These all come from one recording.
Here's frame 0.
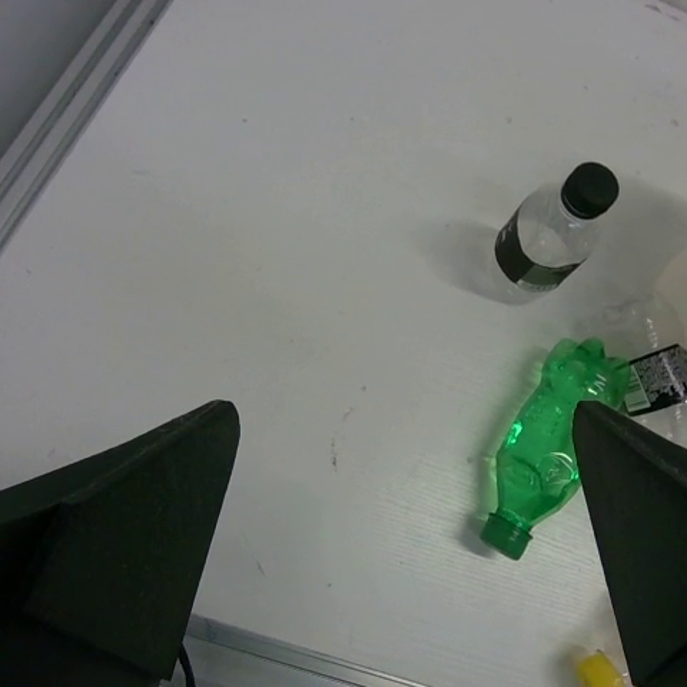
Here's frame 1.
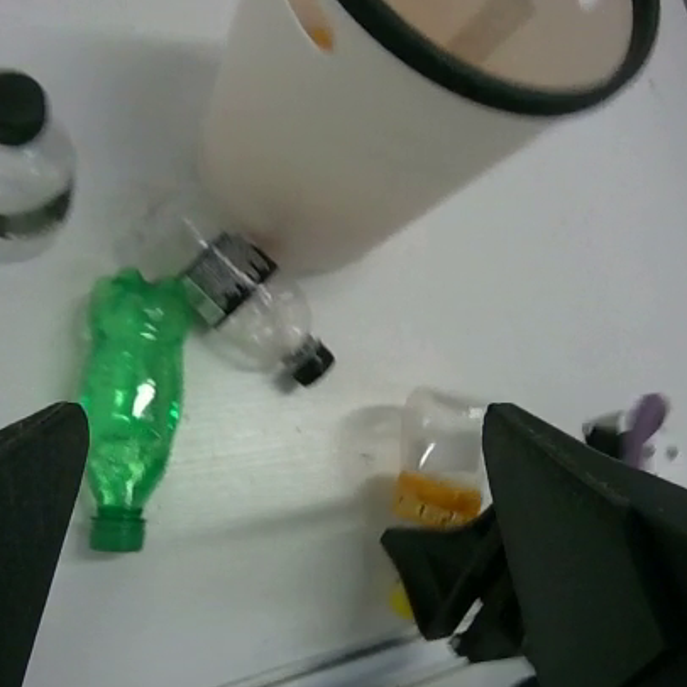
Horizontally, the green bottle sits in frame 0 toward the right.
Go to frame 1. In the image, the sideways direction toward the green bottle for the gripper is left.
